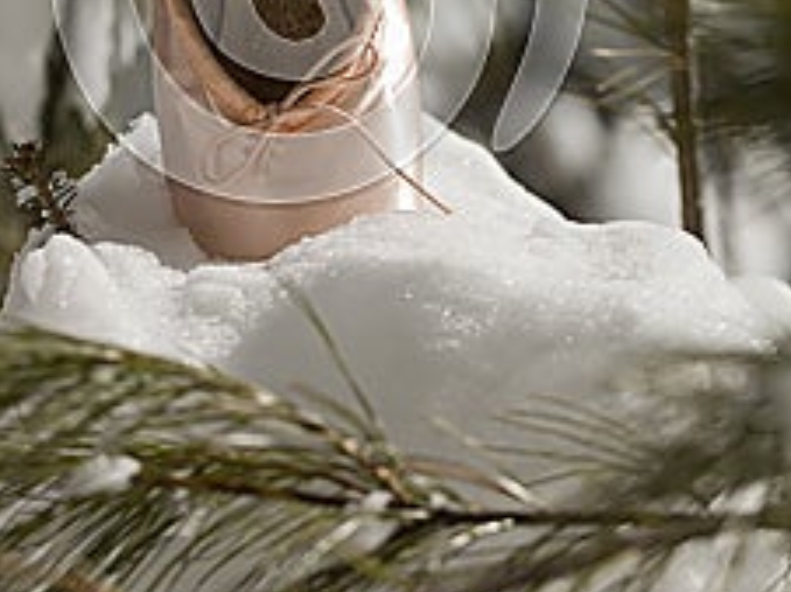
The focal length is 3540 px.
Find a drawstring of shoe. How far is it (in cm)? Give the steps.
Position in the image: (306, 117)
Endpoints: (211, 145), (365, 103)
Size in the image = sqrt((365 - 211)**2 + (145 - 103)**2) = 160 px
Real size ~ 4.9 cm
Distance from the camera = focal length * real size / size in the image = 3540 * 4.9 / 160 = 108.4 cm
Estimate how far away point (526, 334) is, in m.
0.933
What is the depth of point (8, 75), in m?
1.501
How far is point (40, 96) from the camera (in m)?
1.495
